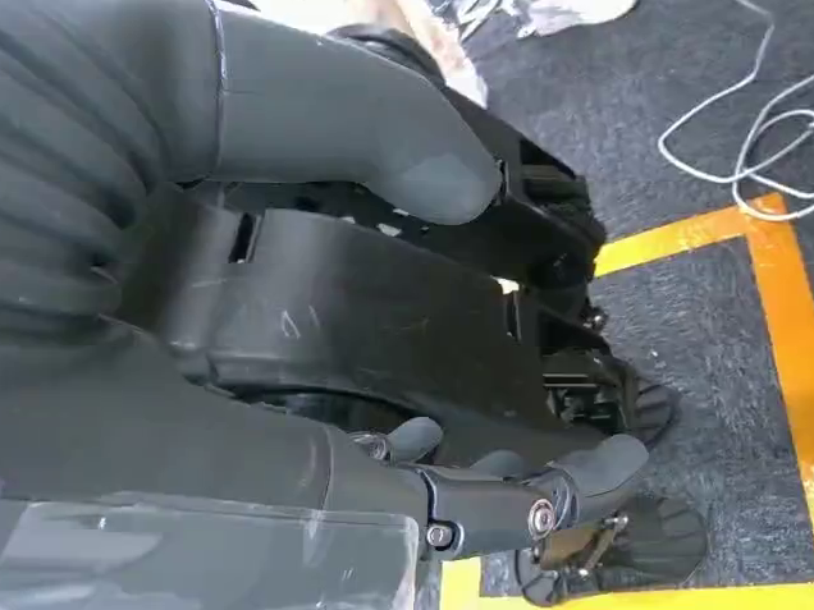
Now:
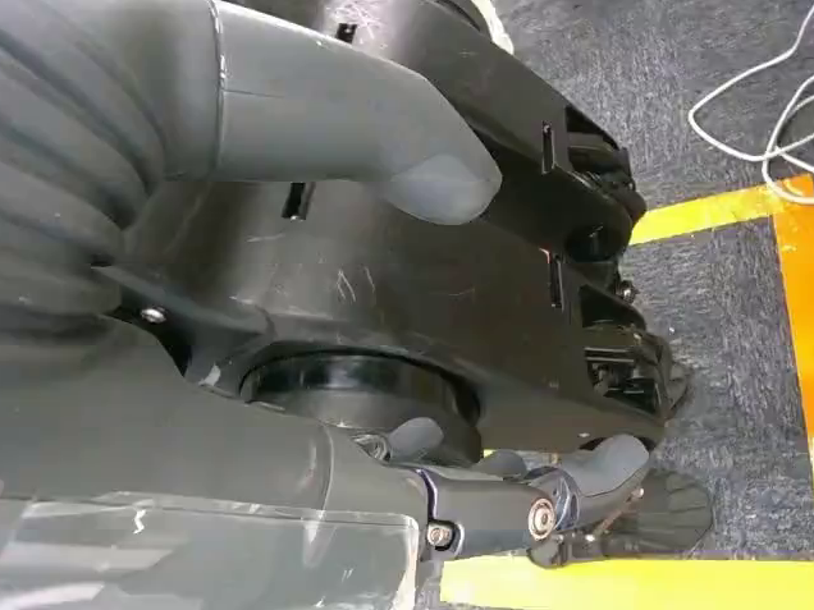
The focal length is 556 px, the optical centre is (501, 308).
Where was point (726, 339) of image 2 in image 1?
[709, 360]
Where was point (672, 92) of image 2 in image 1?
[641, 121]
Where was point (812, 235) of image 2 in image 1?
[785, 252]
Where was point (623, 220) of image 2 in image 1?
[584, 247]
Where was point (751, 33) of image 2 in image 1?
[713, 62]
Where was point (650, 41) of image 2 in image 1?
[618, 74]
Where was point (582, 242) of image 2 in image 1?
[547, 271]
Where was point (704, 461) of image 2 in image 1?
[695, 484]
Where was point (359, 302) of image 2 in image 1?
[304, 341]
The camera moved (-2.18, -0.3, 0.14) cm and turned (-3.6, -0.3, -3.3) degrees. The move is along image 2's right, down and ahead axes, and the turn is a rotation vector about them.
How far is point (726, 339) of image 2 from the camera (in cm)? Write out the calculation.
In image 1: (709, 360)
Lens distortion: small
With the camera's turn undone = (709, 360) rotated by (3.6, 0.3, 3.3) degrees = (709, 337)
Disparity in x = 709 − 726 = -17 px
Pixels from centre = 709 − 501 = 208 px
Depth = (focal length × move right − pixels from centre × move ahead) ÷ disparity = (556 × (-2.18) − 208 × 0.14) ÷ (-17) = (-1212.08 − 29.12) ÷ (-17) = -1241.2 ÷ (-17) = 73.0 cm
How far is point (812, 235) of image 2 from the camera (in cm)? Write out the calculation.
In image 1: (785, 252)
Lens distortion: small
With the camera's turn undone = (785, 252) rotated by (3.6, 0.3, 3.3) degrees = (795, 233)
Disparity in x = 795 − 812 = -17 px
Pixels from centre = 795 − 501 = 294 px
Depth = (focal length × move right − pixels from centre × move ahead) ÷ disparity = (556 × (-2.18) − 294 × 0.14) ÷ (-17) = (-1212.08 − 41.16) ÷ (-17) = -1253.24 ÷ (-17) = 73.7 cm
